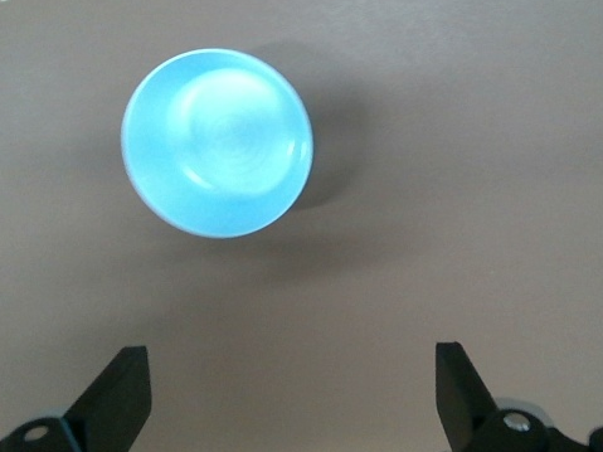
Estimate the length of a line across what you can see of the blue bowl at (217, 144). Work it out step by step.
Actual size ≈ 12.3 cm
Edges: (216, 49), (216, 237)
Apparent size = 237 − 49 = 188 px
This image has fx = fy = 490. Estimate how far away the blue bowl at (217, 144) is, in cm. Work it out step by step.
Depth = focal length × actual size / apparent size = 490 × 12.3 / 188 = 32.1 cm
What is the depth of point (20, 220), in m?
0.375
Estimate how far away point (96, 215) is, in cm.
37.1
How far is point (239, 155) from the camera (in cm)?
35.6
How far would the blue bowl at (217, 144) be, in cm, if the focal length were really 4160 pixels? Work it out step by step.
Depth = focal length × actual size / apparent size = 4160 × 12.3 / 188 = 272.2 cm
